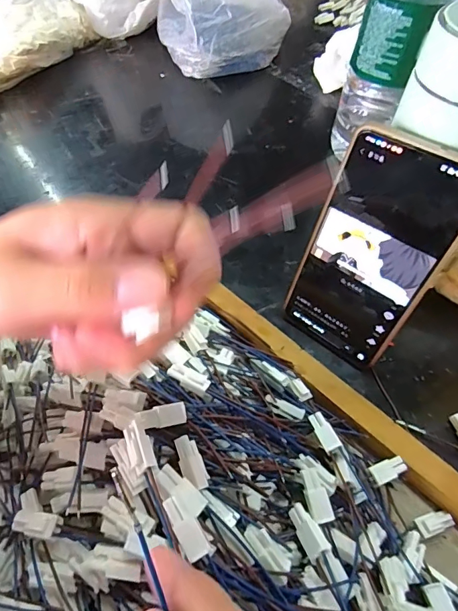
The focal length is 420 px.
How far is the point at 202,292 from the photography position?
0.158m

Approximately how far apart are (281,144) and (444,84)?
30.8cm

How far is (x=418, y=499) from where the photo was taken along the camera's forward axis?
0.967ft

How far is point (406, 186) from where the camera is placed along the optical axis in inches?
16.91

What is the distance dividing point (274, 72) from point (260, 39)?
52mm

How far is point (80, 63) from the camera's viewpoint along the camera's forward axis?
665 mm

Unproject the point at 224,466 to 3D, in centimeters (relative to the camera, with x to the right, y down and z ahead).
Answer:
(-0.4, 8.1, 22.2)

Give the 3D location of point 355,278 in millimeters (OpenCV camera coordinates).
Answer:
(86, -20, 310)

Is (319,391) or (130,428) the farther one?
(319,391)

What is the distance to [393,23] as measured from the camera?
370 millimetres

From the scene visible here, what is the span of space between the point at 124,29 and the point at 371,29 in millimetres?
482

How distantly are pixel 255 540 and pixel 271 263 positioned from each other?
0.251 m

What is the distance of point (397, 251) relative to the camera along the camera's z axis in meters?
0.281

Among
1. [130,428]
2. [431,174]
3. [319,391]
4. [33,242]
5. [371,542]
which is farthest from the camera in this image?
[431,174]

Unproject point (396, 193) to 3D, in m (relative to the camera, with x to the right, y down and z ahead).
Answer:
(0.161, -0.113, 0.434)

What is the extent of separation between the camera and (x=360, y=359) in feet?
1.126

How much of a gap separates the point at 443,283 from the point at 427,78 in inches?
6.79

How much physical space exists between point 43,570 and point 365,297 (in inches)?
12.24

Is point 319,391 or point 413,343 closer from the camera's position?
point 319,391

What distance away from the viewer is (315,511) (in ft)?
0.767

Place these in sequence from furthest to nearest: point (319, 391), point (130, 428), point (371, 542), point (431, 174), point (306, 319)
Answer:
point (431, 174) → point (306, 319) → point (319, 391) → point (371, 542) → point (130, 428)

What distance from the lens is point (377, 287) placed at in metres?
0.302

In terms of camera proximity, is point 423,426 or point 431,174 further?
point 431,174
